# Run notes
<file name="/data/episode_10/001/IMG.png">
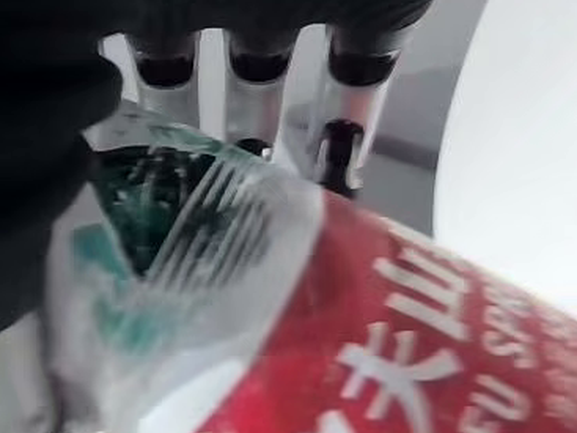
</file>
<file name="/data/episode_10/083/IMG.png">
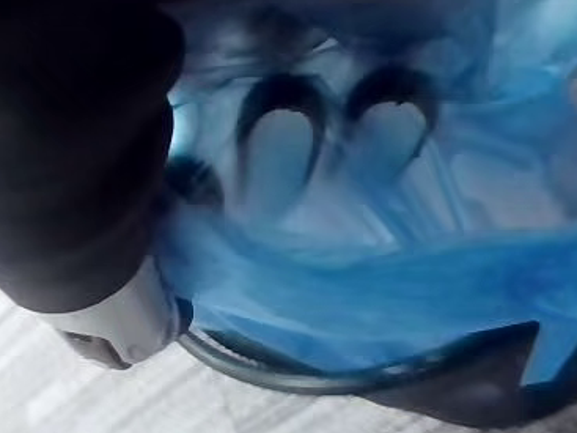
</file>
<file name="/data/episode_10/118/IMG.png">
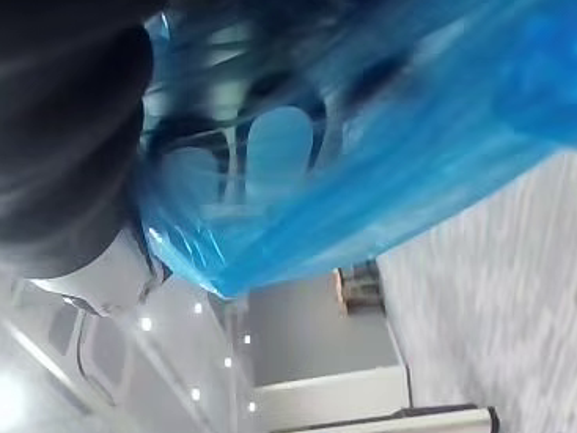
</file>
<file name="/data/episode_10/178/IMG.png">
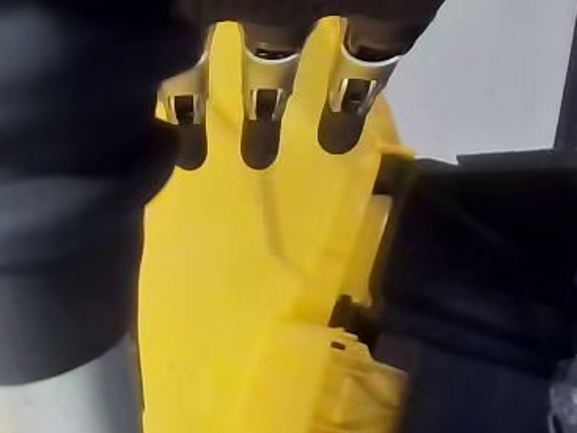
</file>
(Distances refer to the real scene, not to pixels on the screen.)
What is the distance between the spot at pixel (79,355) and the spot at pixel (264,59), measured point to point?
About 11.0 centimetres.
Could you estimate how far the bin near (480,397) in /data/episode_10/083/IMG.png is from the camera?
About 20.8 centimetres.
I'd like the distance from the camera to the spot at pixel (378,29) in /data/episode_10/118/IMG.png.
About 8.3 centimetres.
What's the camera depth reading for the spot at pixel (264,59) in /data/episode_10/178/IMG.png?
About 14.4 centimetres.
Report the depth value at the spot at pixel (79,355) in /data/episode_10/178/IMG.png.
About 5.6 centimetres.
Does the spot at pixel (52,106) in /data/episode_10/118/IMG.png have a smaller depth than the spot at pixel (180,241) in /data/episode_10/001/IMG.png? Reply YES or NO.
YES.
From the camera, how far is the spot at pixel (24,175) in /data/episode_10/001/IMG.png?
About 5.1 centimetres.
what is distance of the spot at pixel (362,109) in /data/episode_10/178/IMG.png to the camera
About 16.7 centimetres.
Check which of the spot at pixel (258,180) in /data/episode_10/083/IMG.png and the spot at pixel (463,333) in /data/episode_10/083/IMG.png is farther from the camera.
The spot at pixel (463,333) in /data/episode_10/083/IMG.png.
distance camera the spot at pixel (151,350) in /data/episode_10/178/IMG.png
About 25.6 centimetres.
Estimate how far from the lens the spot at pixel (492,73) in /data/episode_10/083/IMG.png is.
About 14.3 centimetres.
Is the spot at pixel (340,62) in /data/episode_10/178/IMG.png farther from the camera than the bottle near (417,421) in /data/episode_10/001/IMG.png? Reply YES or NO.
YES.
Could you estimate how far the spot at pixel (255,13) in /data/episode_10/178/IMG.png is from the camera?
About 7.7 centimetres.
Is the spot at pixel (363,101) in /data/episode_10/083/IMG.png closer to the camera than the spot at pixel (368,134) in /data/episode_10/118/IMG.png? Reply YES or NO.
NO.
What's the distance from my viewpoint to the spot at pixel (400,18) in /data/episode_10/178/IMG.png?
About 8.6 centimetres.
